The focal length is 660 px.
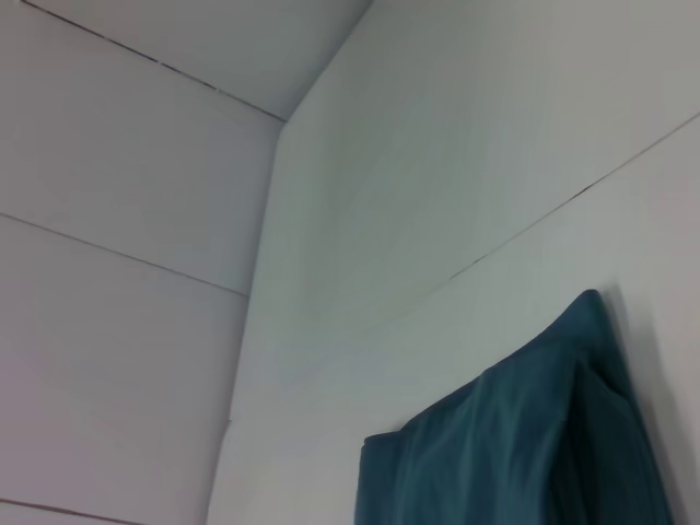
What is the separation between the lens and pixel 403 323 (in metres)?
0.63

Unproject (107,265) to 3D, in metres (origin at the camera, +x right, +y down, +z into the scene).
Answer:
(-0.381, 0.001, 1.021)

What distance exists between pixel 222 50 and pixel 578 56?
79.4 centimetres

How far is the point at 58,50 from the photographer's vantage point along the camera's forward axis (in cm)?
111.4

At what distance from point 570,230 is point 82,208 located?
0.81 metres

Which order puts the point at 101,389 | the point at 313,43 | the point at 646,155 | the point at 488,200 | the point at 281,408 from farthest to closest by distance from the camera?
the point at 313,43, the point at 101,389, the point at 281,408, the point at 488,200, the point at 646,155

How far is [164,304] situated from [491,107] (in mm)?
641

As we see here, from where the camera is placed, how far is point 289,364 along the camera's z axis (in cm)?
85.6

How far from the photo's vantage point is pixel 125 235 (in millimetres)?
1054

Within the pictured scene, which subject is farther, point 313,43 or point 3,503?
point 313,43

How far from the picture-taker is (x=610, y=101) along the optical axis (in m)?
0.47

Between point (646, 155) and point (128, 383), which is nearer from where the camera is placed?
point (646, 155)

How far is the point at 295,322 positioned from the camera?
88.9 cm

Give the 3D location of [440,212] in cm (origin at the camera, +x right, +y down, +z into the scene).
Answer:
(8.0, -5.0, 63.3)

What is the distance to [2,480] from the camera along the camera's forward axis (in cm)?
84.3

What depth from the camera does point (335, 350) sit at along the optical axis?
29.31 inches

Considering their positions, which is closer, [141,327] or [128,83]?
[141,327]

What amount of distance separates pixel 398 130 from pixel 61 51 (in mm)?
661

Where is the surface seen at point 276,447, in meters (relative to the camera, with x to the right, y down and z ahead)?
(-0.097, 0.221, 0.802)

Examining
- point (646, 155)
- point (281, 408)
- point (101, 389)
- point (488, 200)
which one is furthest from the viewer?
point (101, 389)

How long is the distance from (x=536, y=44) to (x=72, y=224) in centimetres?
74.5

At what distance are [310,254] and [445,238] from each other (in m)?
0.35

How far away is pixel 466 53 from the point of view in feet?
2.29
